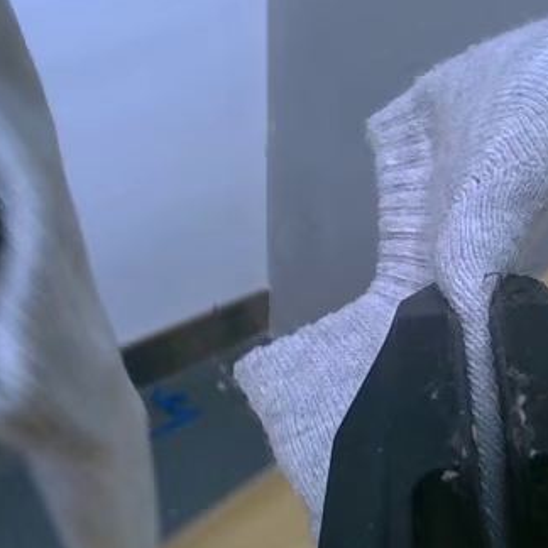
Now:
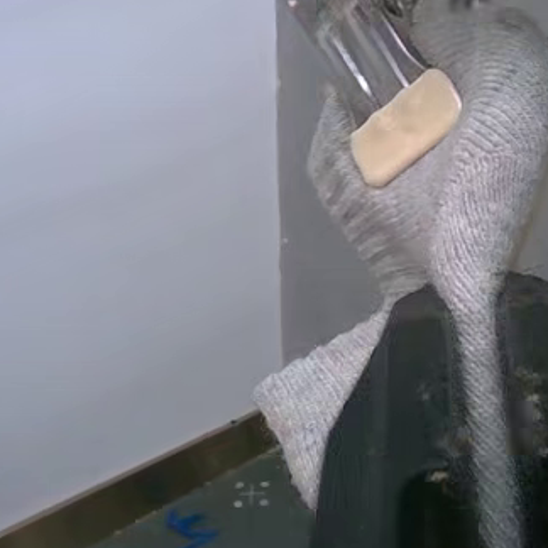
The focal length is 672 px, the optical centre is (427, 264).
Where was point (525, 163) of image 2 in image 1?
moved
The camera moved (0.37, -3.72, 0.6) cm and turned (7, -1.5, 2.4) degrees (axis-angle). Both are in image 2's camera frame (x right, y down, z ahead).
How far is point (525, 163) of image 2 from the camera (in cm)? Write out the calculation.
Same point in image 1: it moved, so can't triangulate
Depth ≈ 9.9 cm
